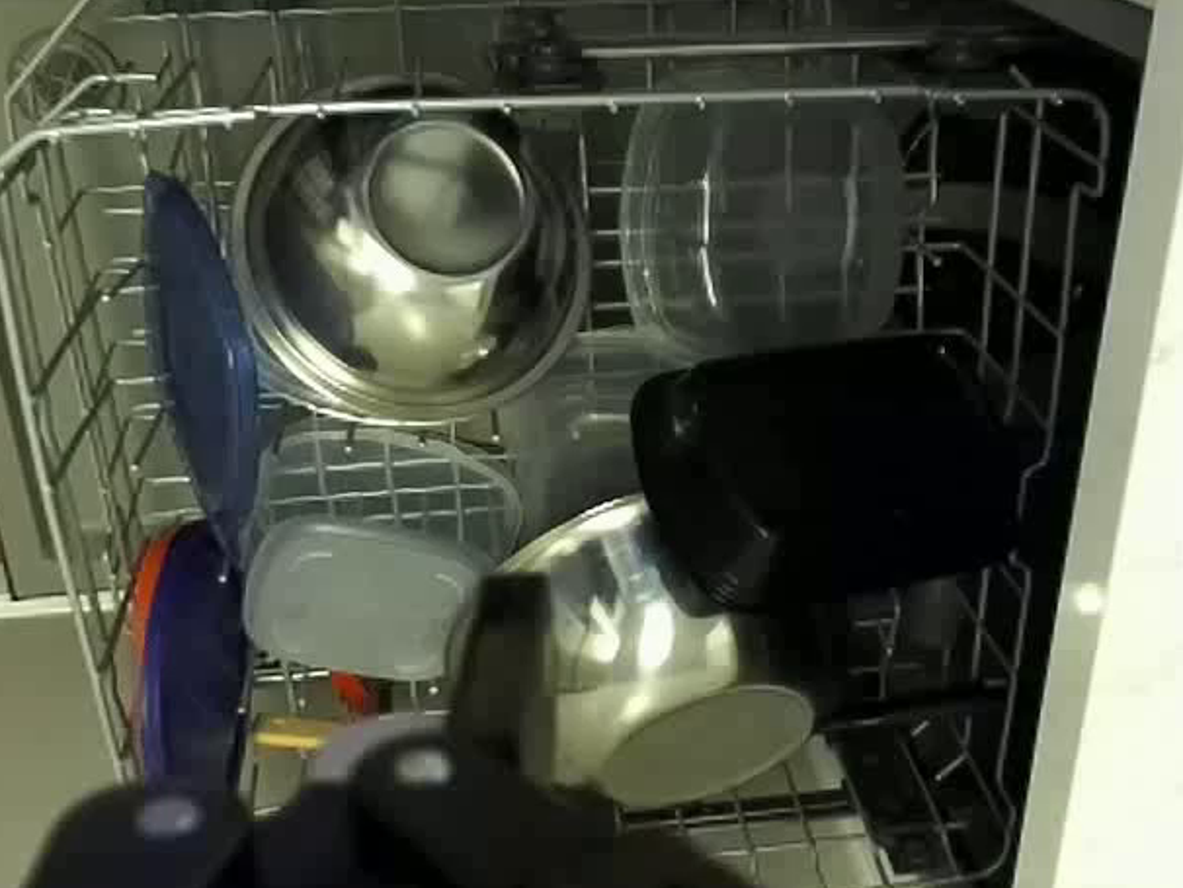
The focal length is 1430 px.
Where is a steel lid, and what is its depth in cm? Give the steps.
Pixel: (403, 278)
Edges: (243, 252), (588, 252)
Apparent size = 588 - 243 = 345 px
Actual size ≈ 18.0 cm
Distance = focal length × actual size / apparent size = 1430 × 18.0 / 345 = 74.6 cm
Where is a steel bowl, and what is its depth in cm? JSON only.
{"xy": [654, 670], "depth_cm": 82.4}
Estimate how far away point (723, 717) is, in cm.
84.6
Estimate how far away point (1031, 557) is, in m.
0.821
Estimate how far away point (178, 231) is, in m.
0.758
